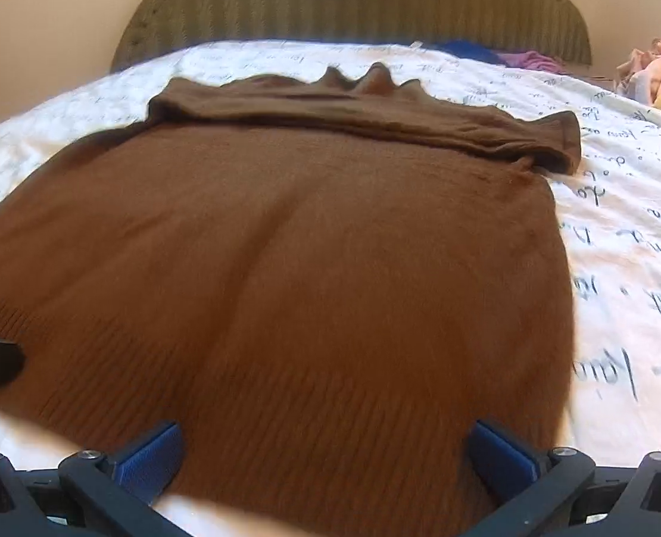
**what is the distance from camera to the spot at pixel [12, 59] minus the distance to the spot at pixel [157, 387]
Give it in meters.**
0.74 meters.

**Along the viewing direction, how far away is the spot at pixel [219, 19] in meters?**
1.13 meters.

**What distance separates the spot at pixel [92, 431] from the spot at pixel [219, 19] in meters?**
1.29 meters.

**Please tell me the depth of the spot at pixel [407, 112] as seen from the camera. Give it in meters.**
0.43 meters.

